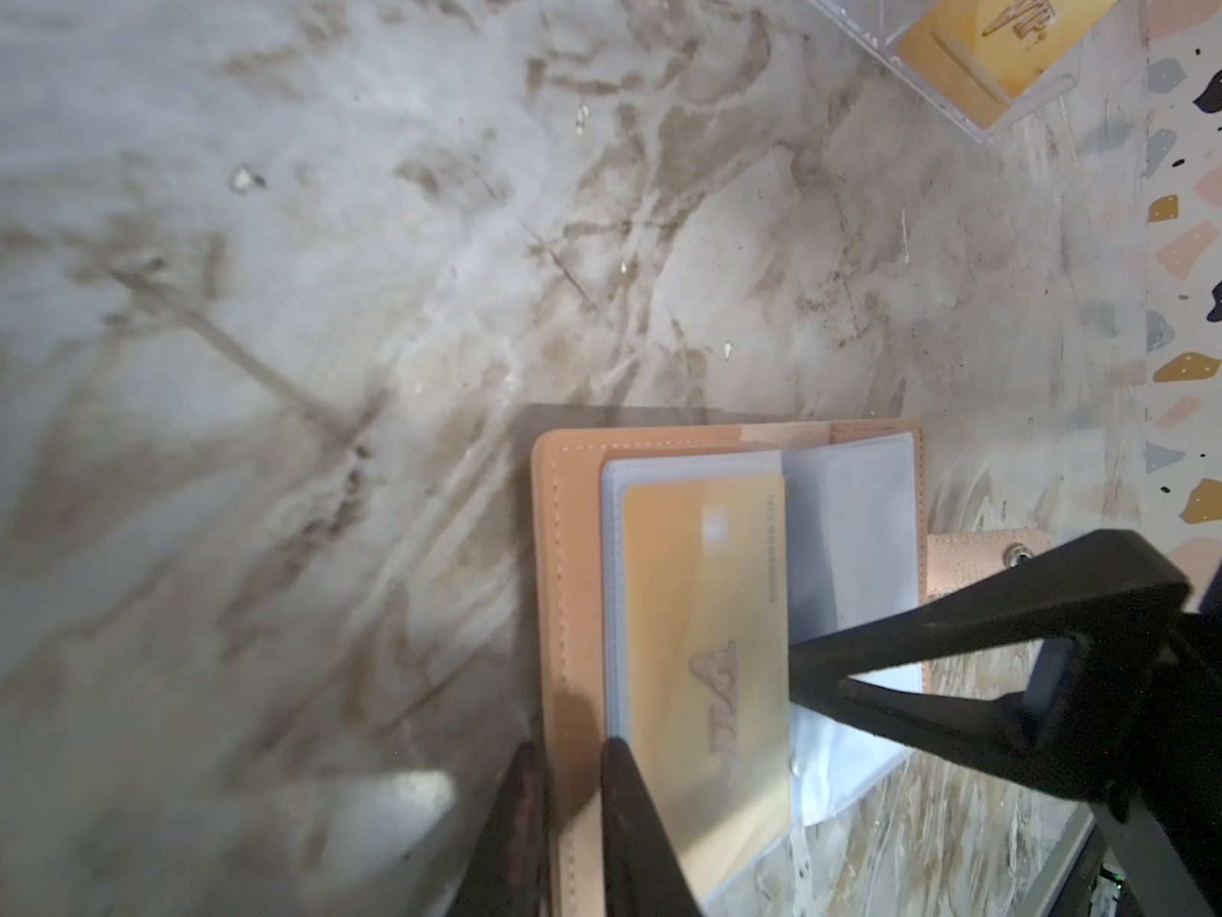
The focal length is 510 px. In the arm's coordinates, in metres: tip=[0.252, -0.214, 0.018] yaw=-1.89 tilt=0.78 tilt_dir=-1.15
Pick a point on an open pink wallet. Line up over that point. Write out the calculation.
Open pink wallet: pixel (567, 604)
Going straight down, the gripper lands at: (572, 768)
Error right in the picture ≈ -0.002 m
Error up in the picture ≈ 0.029 m
Picture right, in the arm's axes = (cos(yaw), sin(yaw)) = (cos(-1.89), sin(-1.89)) = (-0.314, -0.949)
Picture up, in the arm's axes = (-sin(yaw), cos(yaw)) = (0.949, -0.314)
Move = error right × picture right + error up × picture up = -0.002 × (-0.314, -0.949) + 0.029 × (0.949, -0.314) = (0.028, -0.007) m
New position = tip + move = (0.252, -0.214) + (0.028, -0.007) = (0.280, -0.221) m
Length of the move = √(0.028² + (-0.007)²) = 0.029 m
Lined up already (within 0.02 m)? 0.029 ≥ 0.02, so no
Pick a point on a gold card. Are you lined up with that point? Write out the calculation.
Gold card: pixel (700, 635)
Going straight down, the gripper lands at: (572, 768)
Error right in the picture ≈ 0.029 m
Error up in the picture ≈ 0.019 m
Picture right, in the arm's axes = (cos(yaw), sin(yaw)) = (cos(-1.89), sin(-1.89)) = (-0.314, -0.949)
Picture up, in the arm's axes = (-sin(yaw), cos(yaw)) = (0.949, -0.314)
Move = error right × picture right + error up × picture up = 0.029 × (-0.314, -0.949) + 0.019 × (0.949, -0.314) = (0.009, -0.033) m
New position = tip + move = (0.252, -0.214) + (0.009, -0.033) = (0.261, -0.247) m
Length of the move = √(0.009² + (-0.033)²) = 0.034 m
Lined up (within 0.02 m)? 0.034 ≥ 0.02, so no
